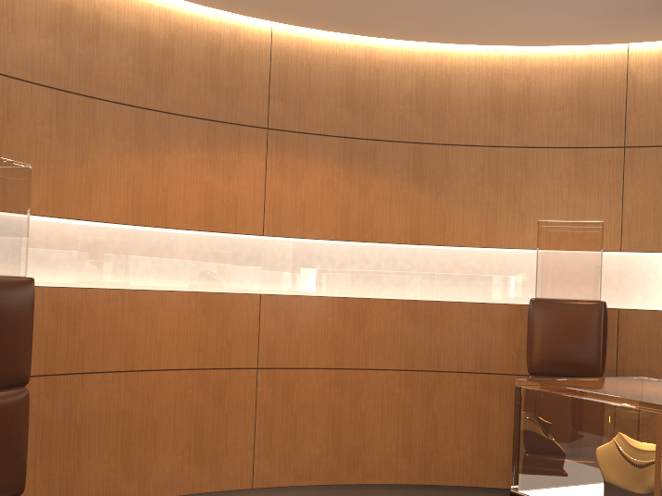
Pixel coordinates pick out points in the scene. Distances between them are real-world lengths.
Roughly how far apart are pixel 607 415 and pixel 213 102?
3865 mm

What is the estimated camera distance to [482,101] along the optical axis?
606 cm

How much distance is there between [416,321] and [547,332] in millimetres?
1138

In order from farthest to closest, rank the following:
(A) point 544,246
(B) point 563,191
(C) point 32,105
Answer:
(B) point 563,191 > (A) point 544,246 > (C) point 32,105

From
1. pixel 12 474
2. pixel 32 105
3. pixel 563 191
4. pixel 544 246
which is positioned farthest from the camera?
pixel 563 191

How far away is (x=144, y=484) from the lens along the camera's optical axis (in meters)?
5.22

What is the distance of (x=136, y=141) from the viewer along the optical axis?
522 cm

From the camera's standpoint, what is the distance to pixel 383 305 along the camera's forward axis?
595 cm

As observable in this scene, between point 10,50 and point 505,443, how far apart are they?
4.15 meters

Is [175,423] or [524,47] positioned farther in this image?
[524,47]

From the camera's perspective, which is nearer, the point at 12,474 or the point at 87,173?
the point at 12,474

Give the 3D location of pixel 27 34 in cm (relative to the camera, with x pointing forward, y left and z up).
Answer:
(469, 170, 119)

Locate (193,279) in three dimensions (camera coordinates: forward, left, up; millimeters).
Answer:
(5451, 913, -207)

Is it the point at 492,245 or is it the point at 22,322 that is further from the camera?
the point at 492,245

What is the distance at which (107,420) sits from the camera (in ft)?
16.6

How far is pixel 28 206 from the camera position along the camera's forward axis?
3.70 meters

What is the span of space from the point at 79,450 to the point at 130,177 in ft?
5.58

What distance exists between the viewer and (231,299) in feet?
18.3

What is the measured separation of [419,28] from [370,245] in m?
1.55

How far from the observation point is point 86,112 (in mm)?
4988

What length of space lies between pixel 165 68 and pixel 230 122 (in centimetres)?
56

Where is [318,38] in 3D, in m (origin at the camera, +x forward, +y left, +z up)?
(5.91, 0.09, 1.49)

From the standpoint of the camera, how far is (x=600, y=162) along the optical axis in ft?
19.3
